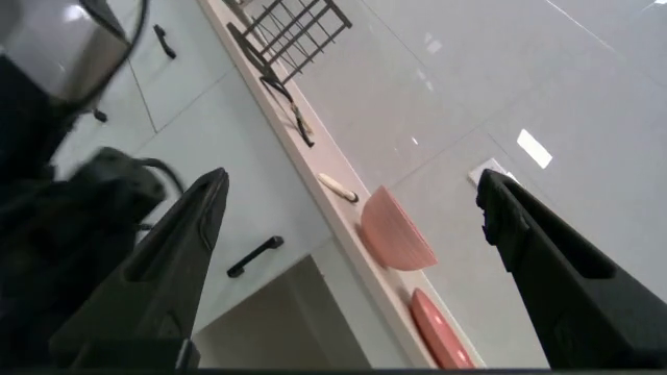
Let me know whether pixel x=254, y=101 is farther from the camera than 280 mm. -> yes
Depth-wise, which is further back, pixel x=454, y=25 or pixel x=287, y=132? -> pixel x=454, y=25
How much distance lies between pixel x=287, y=132 and pixel x=454, y=25, point to point? -> 638 mm
Depth to pixel x=427, y=165, please. -> 909 mm
Pixel x=427, y=165 to pixel x=638, y=141, how far? -> 444 mm
What's the depth of pixel x=438, y=124 in this frame? -> 903 mm
What distance separates pixel x=254, y=101 from pixel x=438, y=124? -> 511 mm
What is the depth value of pixel x=179, y=108? -> 723 mm
